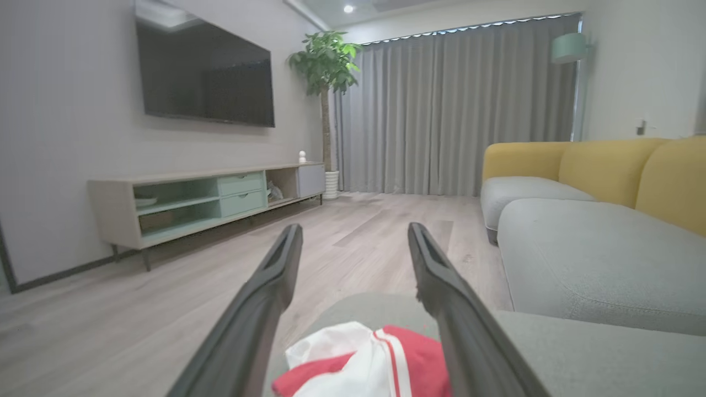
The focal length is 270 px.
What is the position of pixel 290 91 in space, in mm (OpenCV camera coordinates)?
(-718, -1342, 3002)

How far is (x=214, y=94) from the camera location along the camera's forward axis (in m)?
2.02

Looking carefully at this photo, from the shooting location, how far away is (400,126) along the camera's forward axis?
371.8cm

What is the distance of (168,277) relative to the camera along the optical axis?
4.571 ft

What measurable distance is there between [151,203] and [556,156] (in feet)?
10.27

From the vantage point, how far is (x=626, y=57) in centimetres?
192.4

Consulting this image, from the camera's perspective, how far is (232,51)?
2.12 meters

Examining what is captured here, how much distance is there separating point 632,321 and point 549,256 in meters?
0.25

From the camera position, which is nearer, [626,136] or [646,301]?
[646,301]

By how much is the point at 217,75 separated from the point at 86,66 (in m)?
0.81

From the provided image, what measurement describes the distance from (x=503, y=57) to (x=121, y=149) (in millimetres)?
3821

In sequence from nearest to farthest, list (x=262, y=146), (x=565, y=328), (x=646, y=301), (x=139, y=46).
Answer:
(x=565, y=328) → (x=646, y=301) → (x=139, y=46) → (x=262, y=146)

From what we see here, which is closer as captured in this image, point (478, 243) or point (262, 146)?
point (478, 243)

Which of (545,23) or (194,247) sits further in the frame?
(545,23)

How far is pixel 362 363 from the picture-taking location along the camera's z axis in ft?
0.80

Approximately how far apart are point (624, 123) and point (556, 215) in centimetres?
173.1

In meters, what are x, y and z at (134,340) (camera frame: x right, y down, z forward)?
(-0.784, 0.461, 0.919)

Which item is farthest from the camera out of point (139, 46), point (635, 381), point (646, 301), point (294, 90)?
point (294, 90)

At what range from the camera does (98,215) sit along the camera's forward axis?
1482mm

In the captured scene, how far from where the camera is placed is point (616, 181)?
1.44 m

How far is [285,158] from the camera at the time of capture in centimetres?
301.4

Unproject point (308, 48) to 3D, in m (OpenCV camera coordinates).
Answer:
(-0.527, -1.848, 3.023)

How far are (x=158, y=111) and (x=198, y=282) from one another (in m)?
1.13
